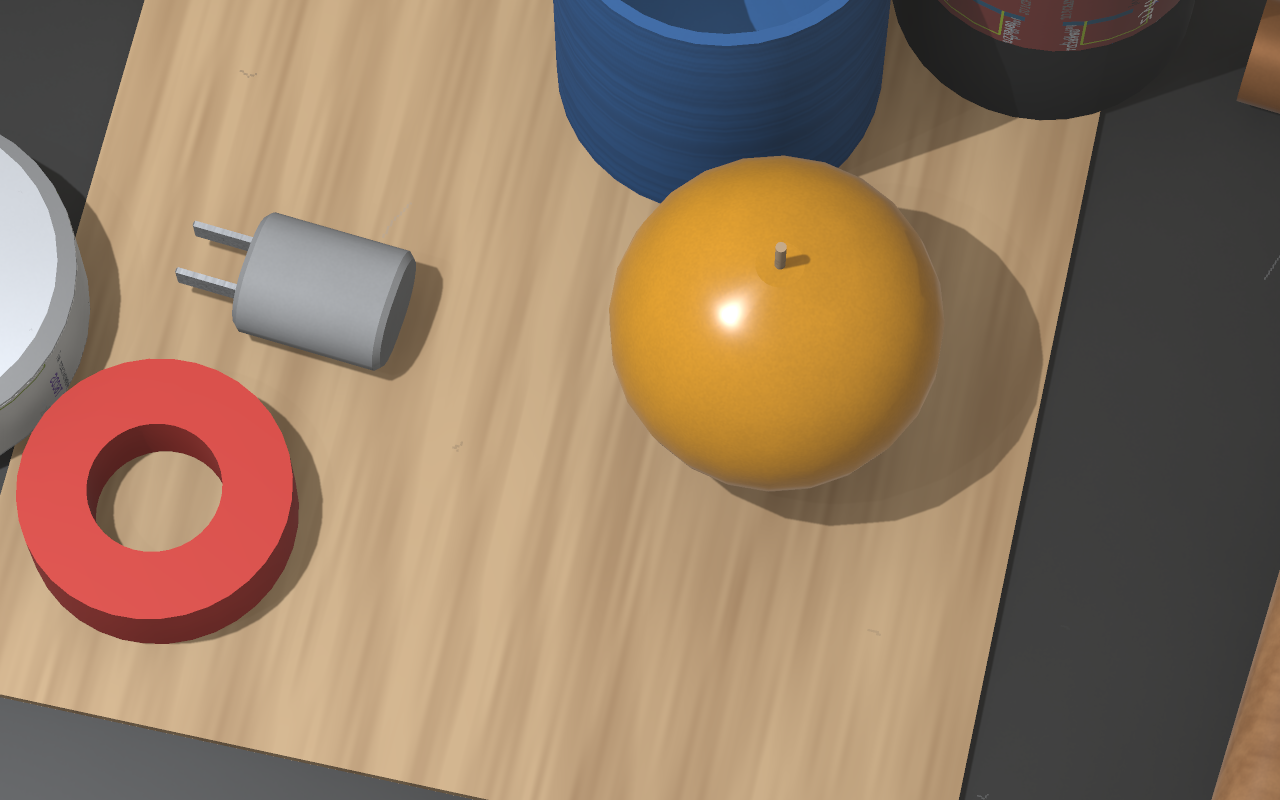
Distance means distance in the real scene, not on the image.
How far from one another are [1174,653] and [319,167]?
0.24m

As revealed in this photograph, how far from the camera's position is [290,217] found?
107.5 centimetres

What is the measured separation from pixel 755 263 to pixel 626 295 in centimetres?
3.5

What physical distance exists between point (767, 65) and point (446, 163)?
0.11 metres

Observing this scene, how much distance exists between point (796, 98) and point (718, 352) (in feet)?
0.23

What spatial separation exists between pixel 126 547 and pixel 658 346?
5.32 inches

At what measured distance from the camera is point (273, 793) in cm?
104.6

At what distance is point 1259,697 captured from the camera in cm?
103.0

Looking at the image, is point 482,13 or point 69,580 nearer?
point 69,580

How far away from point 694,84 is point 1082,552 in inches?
5.86

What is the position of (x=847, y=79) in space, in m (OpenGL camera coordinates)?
(0.049, 0.075, -1.052)

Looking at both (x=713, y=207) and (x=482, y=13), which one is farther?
(x=482, y=13)

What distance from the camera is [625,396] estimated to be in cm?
104.4

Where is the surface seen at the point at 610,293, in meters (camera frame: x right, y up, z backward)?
(-0.007, 0.026, -1.087)

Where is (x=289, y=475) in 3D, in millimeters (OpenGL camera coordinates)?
(-82, -18, -1051)

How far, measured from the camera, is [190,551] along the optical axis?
1044 millimetres

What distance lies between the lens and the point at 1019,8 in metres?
1.05

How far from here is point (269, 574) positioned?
3.452 ft

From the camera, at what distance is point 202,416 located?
1.06m

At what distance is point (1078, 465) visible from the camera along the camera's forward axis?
1.07m
